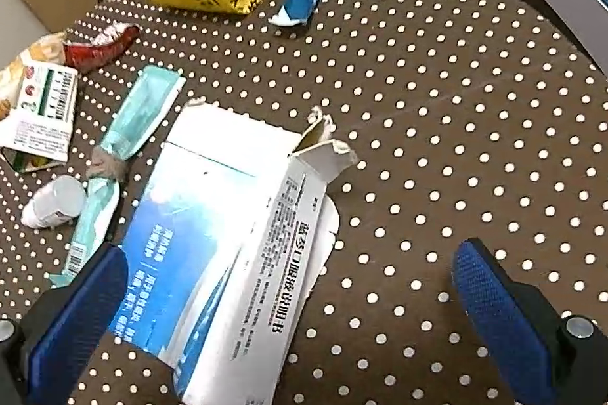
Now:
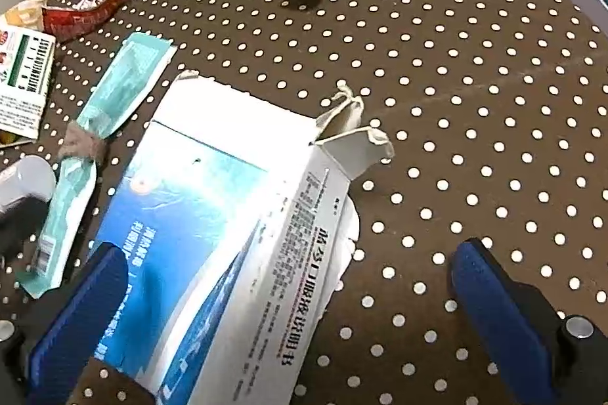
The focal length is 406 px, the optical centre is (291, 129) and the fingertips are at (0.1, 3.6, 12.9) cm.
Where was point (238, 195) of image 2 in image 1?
[239, 200]
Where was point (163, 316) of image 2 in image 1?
[181, 300]
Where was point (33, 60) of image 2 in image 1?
[59, 91]
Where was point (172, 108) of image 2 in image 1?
[182, 130]
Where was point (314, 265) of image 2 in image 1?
[297, 251]
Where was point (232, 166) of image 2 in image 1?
[233, 176]
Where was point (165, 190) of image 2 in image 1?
[180, 198]
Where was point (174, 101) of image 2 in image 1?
[183, 124]
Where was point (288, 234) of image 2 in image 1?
[273, 226]
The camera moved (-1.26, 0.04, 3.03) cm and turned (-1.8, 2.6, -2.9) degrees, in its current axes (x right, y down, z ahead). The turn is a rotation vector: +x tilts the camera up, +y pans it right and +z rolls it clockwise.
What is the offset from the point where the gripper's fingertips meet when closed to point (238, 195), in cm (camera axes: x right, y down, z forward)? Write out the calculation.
Same point in image 1: (239, 200)
Lens distortion: small
With the camera's turn undone = (239, 200) rotated by (1.8, -2.6, 2.9) degrees = (217, 184)
Disparity in x = 217 − 238 = -21 px
Pixels from centre = 217 − 291 = -74 px
Depth = (focal length × move right − pixels from centre × move ahead) ÷ disparity = (406 × (-1.26) − (-74) × 3.03) ÷ (-21) = (-511.56 − (-224.22)) ÷ (-21) = -287.34 ÷ (-21) = 13.7 cm
Right of the camera = (x − centre x) × depth ÷ focal length = (238 − 291) × 13.7 ÷ 406 = -1.8 cm
Down from the camera = (y − centre y) × depth ÷ focal length = (195 − 129) × 13.7 ÷ 406 = 2.2 cm
Offset = (right, down, depth) − fingertips = (-1.8, 2.2, 13.7) − (0.1, 3.6, 12.9) = (-1.9, -1.4, 0.8) cm
Would the fingertips close on that exact spot? maybe
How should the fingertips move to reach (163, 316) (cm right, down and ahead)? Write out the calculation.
Same point in image 1: (181, 300)
Lens distortion: too large to triangulate
Depth by eye ≈ 12.5 cm
Right of the camera ≈ -4.5 cm
Down from the camera ≈ 6.5 cm
Offset = (right, down, depth) − fingertips = (-4.5, 6.5, 12.5) − (0.1, 3.6, 12.9) = (-4.6, 2.9, -0.4) cm
Would the fingertips close on that exact spot? no
